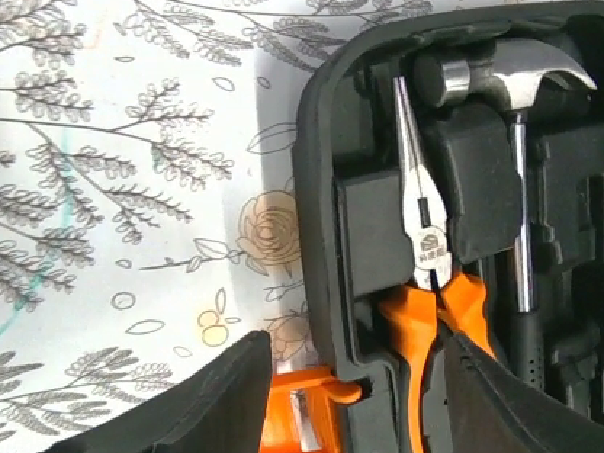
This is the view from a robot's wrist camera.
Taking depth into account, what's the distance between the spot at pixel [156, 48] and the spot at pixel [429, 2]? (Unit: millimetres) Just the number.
99
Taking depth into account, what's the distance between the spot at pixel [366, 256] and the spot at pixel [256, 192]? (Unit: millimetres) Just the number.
43
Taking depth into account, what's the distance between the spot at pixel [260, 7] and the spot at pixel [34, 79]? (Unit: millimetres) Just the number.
69
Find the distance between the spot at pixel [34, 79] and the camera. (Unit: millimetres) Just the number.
165
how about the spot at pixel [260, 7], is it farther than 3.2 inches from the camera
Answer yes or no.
yes
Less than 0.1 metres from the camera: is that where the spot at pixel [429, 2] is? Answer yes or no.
no
